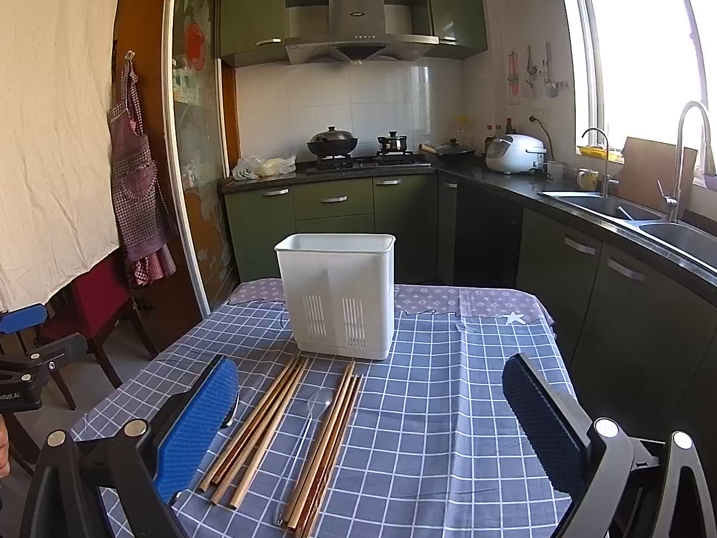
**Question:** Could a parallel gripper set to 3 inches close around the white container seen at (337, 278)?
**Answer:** Nope.

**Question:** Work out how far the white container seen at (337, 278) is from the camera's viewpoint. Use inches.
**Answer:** Around 15 inches.

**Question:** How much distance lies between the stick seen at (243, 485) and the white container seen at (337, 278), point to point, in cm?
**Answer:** Around 25 centimeters.

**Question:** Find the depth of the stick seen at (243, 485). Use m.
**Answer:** Around 0.25 meters.

